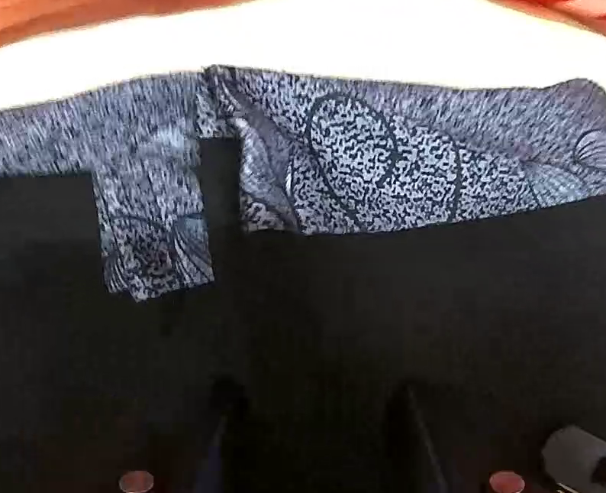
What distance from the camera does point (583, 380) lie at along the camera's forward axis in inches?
5.42

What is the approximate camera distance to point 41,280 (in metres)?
0.120

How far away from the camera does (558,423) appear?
0.132 metres

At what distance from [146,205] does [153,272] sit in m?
0.020

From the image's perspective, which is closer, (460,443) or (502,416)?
(460,443)

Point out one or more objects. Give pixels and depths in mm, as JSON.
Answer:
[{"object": "black pants", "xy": [14, 400], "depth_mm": 109}, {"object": "cream sheet", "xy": [395, 33], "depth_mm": 174}]

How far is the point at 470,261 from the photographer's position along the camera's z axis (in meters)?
0.143

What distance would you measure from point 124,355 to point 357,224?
0.077m

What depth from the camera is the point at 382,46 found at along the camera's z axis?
0.171m

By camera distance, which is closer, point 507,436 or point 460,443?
point 460,443

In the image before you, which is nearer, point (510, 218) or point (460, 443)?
point (460, 443)

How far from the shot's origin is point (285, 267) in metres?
0.133

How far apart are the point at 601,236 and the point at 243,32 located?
0.156m

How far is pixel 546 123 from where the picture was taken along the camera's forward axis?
16.5cm

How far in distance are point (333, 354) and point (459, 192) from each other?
68 mm

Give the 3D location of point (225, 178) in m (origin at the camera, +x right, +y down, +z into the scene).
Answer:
(-0.023, -0.020, 0.138)

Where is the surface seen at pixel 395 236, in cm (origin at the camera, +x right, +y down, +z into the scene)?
(2.8, -0.3, 14.2)

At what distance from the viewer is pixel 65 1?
0.469ft
